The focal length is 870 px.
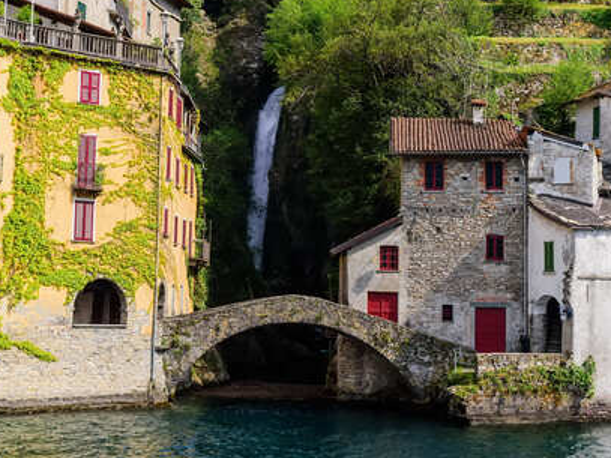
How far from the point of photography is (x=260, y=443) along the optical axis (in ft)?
93.8

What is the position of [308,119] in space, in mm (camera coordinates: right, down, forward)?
(239, -6506, 52289)

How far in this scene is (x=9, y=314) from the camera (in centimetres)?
3419

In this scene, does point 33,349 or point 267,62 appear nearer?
point 33,349

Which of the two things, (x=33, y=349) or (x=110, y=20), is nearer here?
(x=33, y=349)

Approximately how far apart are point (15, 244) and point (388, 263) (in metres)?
14.9

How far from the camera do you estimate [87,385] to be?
114 feet

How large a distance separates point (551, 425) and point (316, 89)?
24337mm

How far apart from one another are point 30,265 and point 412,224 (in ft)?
50.6

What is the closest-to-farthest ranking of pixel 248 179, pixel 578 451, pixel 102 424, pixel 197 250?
pixel 578 451 → pixel 102 424 → pixel 197 250 → pixel 248 179

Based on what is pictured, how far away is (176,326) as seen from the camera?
36.1 metres

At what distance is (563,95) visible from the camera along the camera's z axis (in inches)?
1863

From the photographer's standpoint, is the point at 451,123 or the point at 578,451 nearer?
the point at 578,451

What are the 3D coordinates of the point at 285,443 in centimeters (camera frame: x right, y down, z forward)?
(-62, 707, 2867)

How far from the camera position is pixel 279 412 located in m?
35.4

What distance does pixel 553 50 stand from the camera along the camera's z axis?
5627 centimetres

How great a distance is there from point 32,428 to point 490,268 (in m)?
19.0

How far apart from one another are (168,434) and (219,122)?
110 ft

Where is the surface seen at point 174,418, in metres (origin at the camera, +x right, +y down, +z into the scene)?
(-4.84, 7.10, 33.11)

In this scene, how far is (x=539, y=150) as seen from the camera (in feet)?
120

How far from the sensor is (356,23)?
46.1m

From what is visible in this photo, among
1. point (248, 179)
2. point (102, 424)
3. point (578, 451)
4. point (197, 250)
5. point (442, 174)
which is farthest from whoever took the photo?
point (248, 179)

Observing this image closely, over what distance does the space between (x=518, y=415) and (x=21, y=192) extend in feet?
67.9
